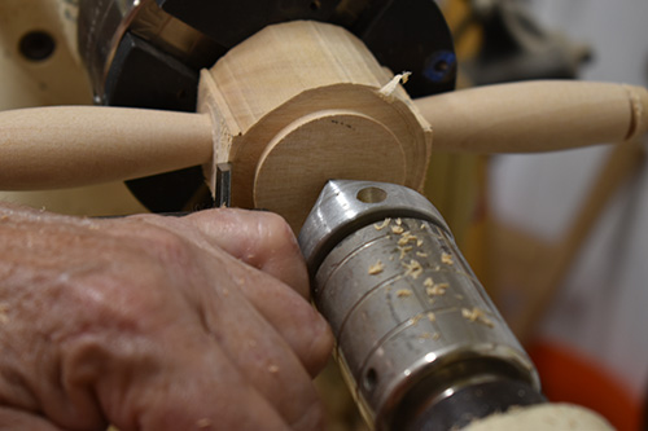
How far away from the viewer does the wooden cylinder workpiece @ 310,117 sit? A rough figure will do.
Looks like 12 inches.
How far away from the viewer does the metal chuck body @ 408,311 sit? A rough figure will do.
Looks like 11 inches.
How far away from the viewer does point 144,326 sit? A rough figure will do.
Looks like 10 inches.
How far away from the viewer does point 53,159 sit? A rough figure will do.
Looks like 12 inches.
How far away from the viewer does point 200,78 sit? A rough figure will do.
Looks like 13 inches.
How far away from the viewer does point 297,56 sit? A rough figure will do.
Looks like 12 inches.
